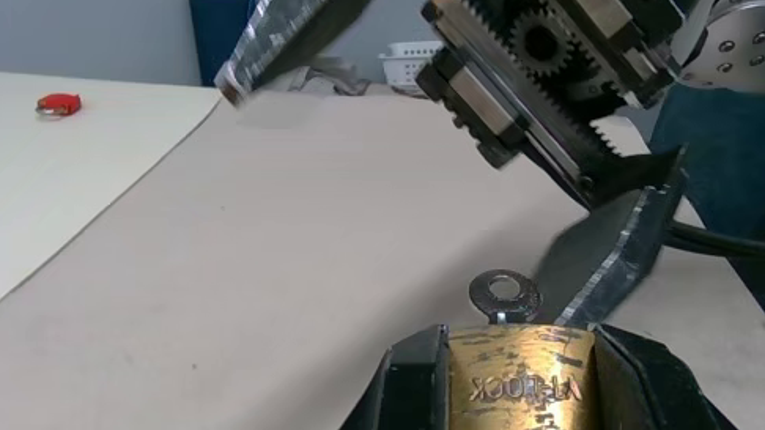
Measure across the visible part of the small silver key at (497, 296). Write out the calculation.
Real span: about 1.3 cm
Opposite edges: (469, 296), (540, 296)
Span in the image = 540 - 469 = 71 px
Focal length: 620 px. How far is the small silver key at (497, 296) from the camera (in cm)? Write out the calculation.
Depth = focal length * real span / span in the image = 620 * 1.3 / 71 = 11.4 cm
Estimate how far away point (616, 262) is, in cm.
11.3
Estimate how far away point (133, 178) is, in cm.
42.6
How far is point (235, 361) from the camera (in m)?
0.27
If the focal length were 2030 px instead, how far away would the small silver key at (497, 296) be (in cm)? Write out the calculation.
Depth = focal length * real span / span in the image = 2030 * 1.3 / 71 = 37.2 cm
